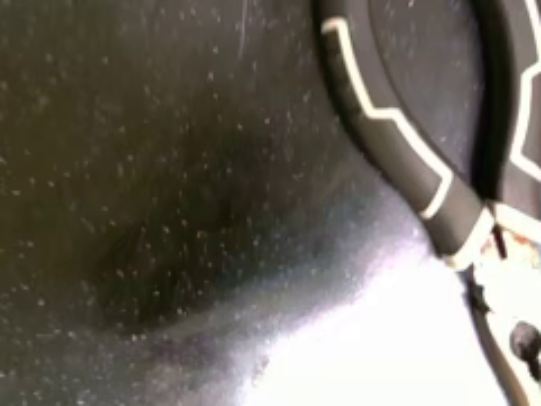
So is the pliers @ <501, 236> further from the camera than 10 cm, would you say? yep
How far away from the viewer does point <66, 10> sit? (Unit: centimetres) It's roughly 19.0 cm from the lens.
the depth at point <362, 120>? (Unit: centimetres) Around 18.5 cm.
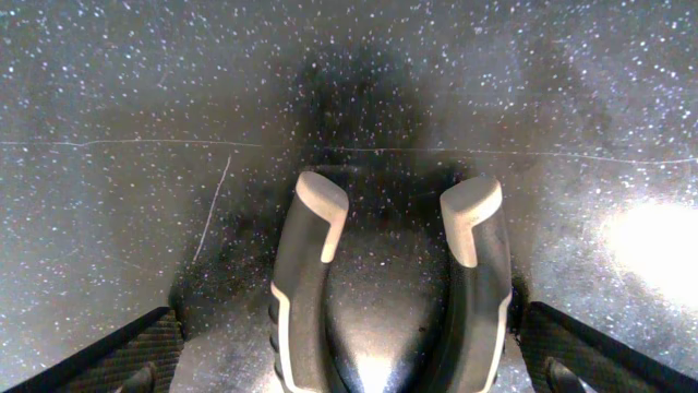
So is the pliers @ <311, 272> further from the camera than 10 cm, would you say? nope
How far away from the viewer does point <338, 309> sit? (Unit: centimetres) It's roughly 9.6 cm from the lens.
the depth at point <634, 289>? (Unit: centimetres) Around 9.7 cm.
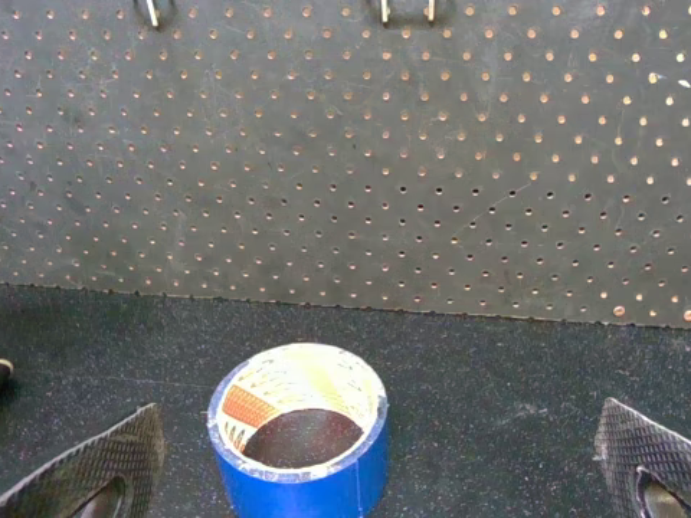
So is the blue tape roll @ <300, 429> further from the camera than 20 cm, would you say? yep
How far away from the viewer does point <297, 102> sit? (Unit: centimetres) It's roughly 32.4 cm from the lens.
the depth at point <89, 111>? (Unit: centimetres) Around 36.0 cm.
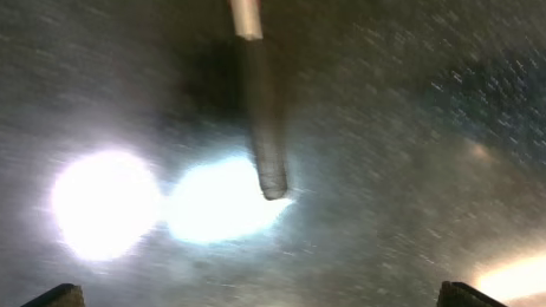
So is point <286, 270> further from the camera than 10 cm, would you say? yep
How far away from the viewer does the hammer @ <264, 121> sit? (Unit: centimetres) It's roughly 19.5 cm from the lens.
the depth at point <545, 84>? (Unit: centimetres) Around 21.6 cm.
